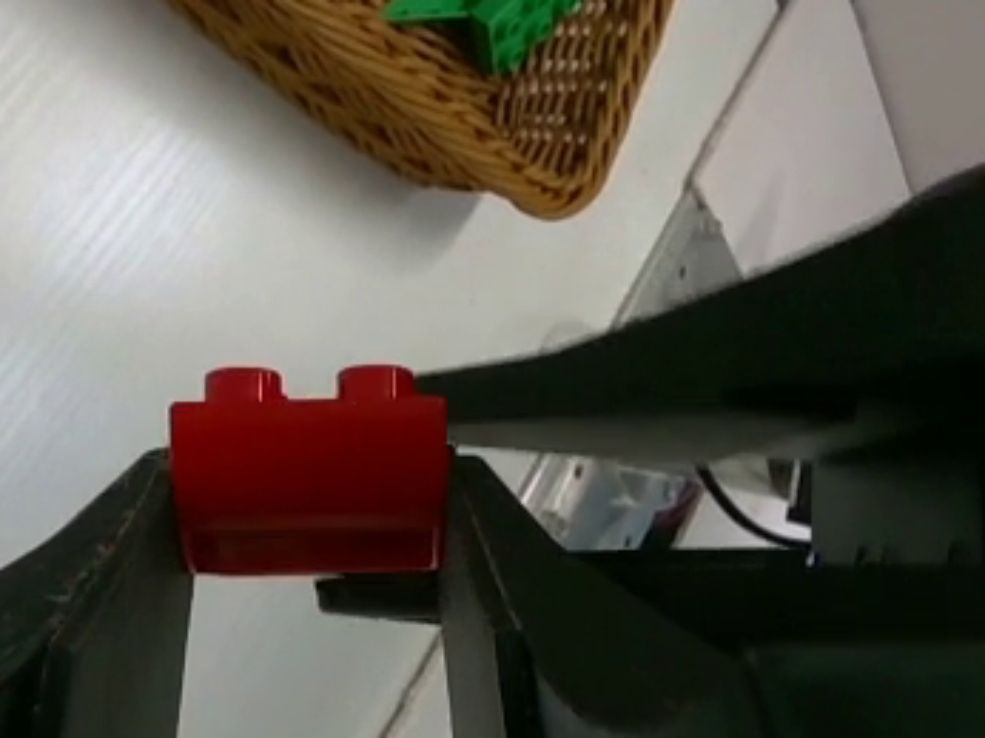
Question: Identify the one closer to the camera: the red lego at [288, 488] or the small green brick at [516, 18].
Answer: the red lego

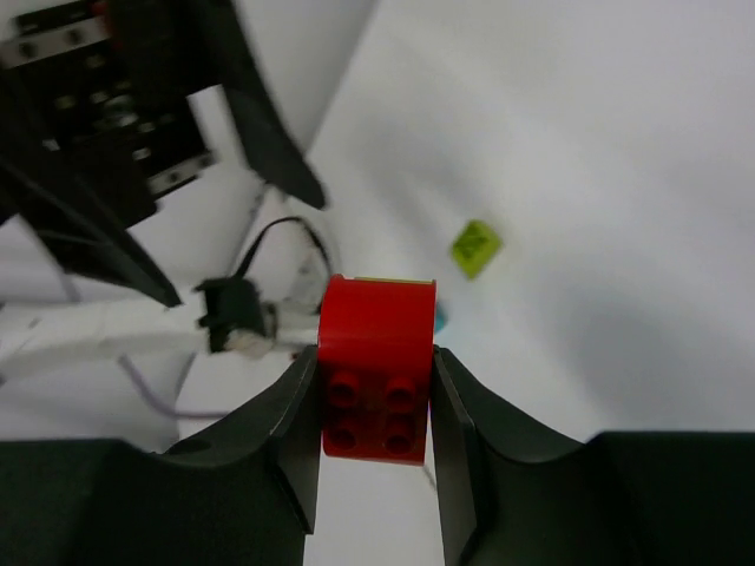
Question: Identify the one closer to the camera: the yellow-green brick at [476, 247] or the red lego at [375, 321].
Answer: the red lego

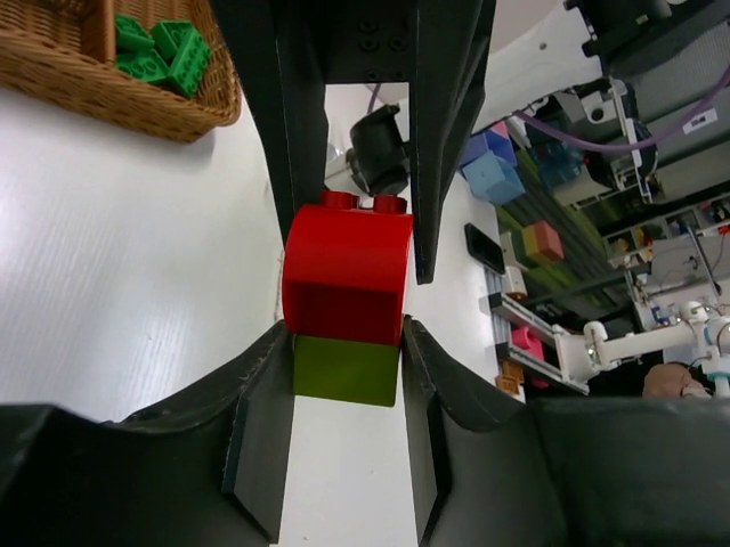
Question: Identify the one closer to the camera: the red lego at [346, 256] or the dark green lego at [168, 33].
Answer: the red lego

